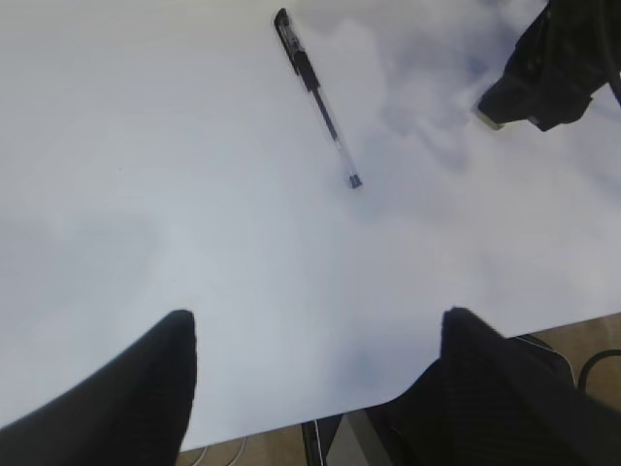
**Question:** How much approach distance remains between the fingertips and the pen?
(A) 11 inches
(B) 19 inches
**Answer:** A

**Question:** Relative to where the hand is now, is the pen left or right?
(A) left
(B) right
**Answer:** A

